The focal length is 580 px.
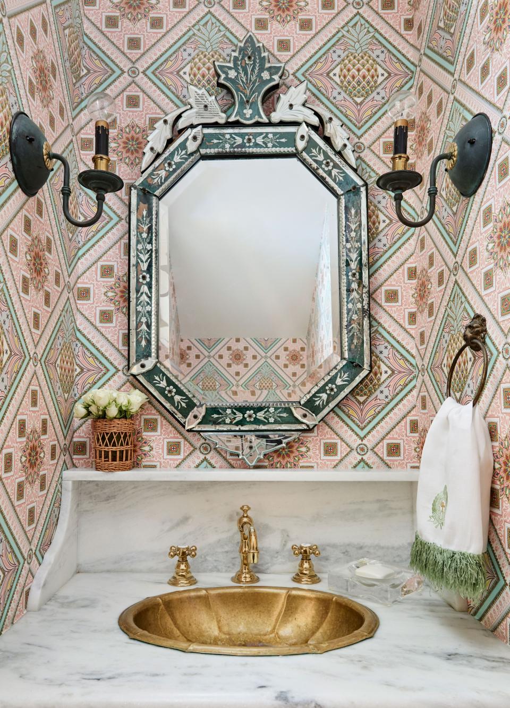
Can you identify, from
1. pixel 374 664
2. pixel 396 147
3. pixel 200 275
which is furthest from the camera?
pixel 200 275

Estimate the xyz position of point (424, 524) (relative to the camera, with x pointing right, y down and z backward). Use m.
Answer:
(0.34, 0.34, -1.16)

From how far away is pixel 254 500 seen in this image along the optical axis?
58.0 inches

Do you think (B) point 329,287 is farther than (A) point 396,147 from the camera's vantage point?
Yes

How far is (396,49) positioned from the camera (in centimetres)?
155

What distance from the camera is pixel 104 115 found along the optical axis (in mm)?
1187

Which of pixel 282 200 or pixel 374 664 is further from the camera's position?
pixel 282 200

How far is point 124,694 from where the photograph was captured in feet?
2.82

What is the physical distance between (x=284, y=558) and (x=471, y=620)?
0.47 metres

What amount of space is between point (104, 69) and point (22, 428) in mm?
992

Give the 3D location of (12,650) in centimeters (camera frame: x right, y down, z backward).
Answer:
(-42, 52, -100)

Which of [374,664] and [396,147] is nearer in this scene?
[374,664]

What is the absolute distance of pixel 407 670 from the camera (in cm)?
94

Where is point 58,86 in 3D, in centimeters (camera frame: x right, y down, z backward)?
(-48, -65, -141)

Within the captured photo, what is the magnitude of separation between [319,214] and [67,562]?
1061 mm

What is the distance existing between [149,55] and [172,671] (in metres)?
1.46

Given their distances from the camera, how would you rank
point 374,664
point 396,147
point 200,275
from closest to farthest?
point 374,664 → point 396,147 → point 200,275

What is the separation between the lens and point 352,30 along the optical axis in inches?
61.4

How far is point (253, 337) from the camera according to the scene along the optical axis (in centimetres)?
145

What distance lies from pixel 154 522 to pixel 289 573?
0.36 metres

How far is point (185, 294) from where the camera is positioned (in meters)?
1.46

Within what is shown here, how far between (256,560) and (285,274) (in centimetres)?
71

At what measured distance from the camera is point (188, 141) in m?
1.49
